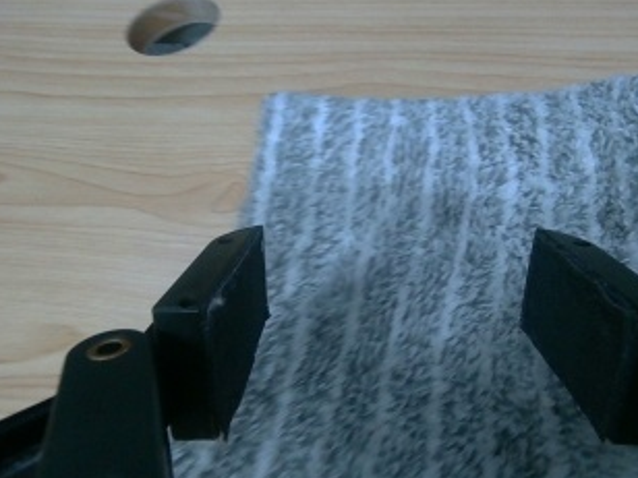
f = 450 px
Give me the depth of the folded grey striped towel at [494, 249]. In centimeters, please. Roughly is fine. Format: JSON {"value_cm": 12}
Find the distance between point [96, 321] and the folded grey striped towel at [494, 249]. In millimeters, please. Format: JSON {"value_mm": 132}
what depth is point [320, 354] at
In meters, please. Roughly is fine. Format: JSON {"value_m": 0.12}
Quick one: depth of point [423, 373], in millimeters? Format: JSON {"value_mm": 112}
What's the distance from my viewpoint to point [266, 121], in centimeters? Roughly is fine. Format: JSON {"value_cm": 15}
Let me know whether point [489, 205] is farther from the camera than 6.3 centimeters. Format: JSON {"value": true}
